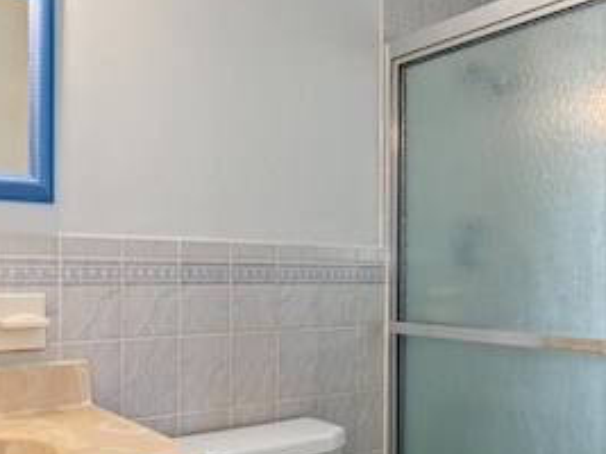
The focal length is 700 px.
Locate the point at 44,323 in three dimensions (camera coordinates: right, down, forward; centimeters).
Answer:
(-57, 21, 150)

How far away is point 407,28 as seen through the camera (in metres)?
2.31

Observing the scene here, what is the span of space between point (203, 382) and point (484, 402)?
81 centimetres

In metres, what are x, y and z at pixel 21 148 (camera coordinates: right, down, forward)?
(-0.62, -0.17, 1.53)

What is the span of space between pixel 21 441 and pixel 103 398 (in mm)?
315

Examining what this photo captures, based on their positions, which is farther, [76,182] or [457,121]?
[457,121]

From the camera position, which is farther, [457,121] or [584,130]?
[457,121]

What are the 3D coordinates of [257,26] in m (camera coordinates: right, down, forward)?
(-0.13, -0.54, 1.96)

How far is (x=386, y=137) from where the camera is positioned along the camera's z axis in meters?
2.24

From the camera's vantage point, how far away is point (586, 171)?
176 centimetres

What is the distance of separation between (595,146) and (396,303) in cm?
76

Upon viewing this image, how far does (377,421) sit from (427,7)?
1.36m

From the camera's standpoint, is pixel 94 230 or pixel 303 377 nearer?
pixel 94 230

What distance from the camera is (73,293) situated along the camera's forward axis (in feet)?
5.18

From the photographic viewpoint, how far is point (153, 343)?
1.69 meters

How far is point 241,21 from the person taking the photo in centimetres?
192

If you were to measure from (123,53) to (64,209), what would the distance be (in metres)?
0.41

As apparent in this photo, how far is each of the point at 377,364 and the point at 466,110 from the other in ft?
2.66

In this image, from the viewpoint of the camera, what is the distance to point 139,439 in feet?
4.16

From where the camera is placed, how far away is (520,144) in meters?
1.92

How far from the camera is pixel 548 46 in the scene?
6.15 feet
